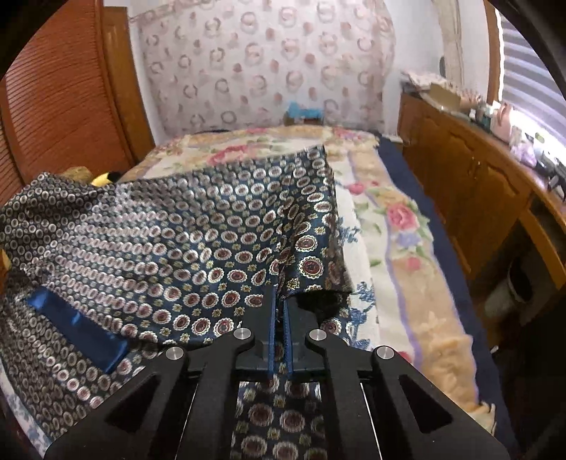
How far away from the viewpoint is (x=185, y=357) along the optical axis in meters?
0.062

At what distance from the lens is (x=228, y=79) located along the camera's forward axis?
1534 mm

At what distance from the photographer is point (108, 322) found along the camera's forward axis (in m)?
0.138

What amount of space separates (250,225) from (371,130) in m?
1.988

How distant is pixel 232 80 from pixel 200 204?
187.5 cm

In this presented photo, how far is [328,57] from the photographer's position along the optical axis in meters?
1.332

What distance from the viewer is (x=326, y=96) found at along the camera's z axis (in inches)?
62.23

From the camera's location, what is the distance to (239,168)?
25.9 cm

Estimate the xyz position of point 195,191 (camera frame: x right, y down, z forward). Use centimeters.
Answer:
(-10.1, -5.3, 25.5)

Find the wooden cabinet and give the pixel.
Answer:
[467, 177]

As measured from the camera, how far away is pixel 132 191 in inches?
10.81

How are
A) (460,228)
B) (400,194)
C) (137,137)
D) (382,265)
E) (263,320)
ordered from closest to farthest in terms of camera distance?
(263,320) → (382,265) → (400,194) → (460,228) → (137,137)

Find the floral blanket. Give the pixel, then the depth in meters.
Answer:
(399, 248), 0.529 meters

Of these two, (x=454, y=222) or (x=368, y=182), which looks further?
(x=454, y=222)

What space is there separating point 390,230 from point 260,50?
177.5 cm

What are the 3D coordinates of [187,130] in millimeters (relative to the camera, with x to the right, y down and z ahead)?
(-908, -1047, 1884)

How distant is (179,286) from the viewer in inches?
6.77

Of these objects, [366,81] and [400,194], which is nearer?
[400,194]

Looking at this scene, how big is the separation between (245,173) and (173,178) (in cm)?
11.1
